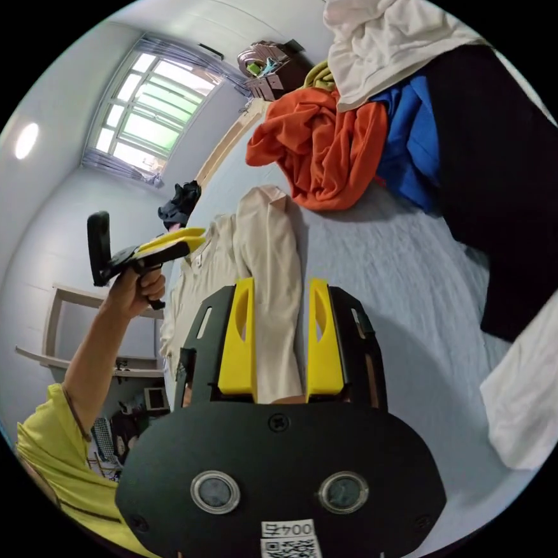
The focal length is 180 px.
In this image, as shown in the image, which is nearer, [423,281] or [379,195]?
[423,281]

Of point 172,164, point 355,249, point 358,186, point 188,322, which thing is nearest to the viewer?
point 358,186

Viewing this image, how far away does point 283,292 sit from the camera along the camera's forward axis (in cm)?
27.8

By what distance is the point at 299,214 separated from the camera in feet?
0.996

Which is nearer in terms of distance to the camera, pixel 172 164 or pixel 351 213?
pixel 351 213

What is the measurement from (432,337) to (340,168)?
0.218 meters

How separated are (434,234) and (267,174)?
1.322 ft

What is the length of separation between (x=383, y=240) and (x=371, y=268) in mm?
39

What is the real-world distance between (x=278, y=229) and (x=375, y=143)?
19.9 cm

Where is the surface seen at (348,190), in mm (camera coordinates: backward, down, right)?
(-195, -110, 85)

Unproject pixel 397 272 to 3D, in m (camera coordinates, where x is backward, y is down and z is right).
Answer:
(-0.175, -0.009, 0.134)

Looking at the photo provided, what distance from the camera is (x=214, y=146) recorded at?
3.002 metres

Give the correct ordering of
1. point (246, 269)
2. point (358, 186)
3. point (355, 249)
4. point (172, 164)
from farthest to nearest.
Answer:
point (172, 164), point (246, 269), point (355, 249), point (358, 186)

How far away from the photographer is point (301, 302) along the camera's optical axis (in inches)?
10.24

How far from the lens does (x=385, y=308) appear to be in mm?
176

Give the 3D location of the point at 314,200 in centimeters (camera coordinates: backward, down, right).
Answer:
(-24.9, -11.8, 5.2)

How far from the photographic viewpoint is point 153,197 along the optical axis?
3.354 m

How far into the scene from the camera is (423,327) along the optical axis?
5.55 inches

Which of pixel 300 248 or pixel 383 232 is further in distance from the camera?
pixel 300 248

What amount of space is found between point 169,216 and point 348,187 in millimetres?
2847

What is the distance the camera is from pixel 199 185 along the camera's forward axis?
2.622 m

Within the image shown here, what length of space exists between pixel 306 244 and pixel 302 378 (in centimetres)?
20.3

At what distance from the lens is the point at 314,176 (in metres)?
0.234
